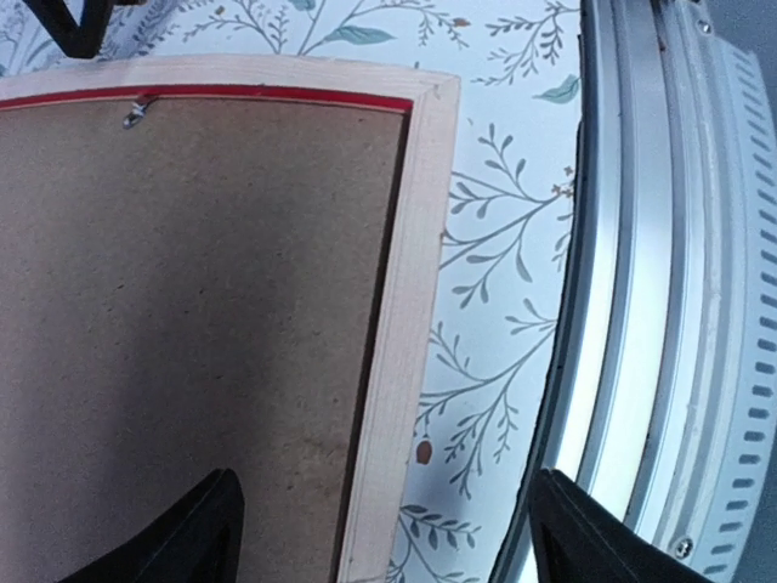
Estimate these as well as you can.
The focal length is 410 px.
Seen from the camera, the small metal clip lies at a depth of 0.143 meters.
The off-center distance of the small metal clip from the gripper centerline is 0.104 meters left.
In end-effector coordinates, the vertical delta from the gripper's pointing axis to the small metal clip is 0.095 meters up.
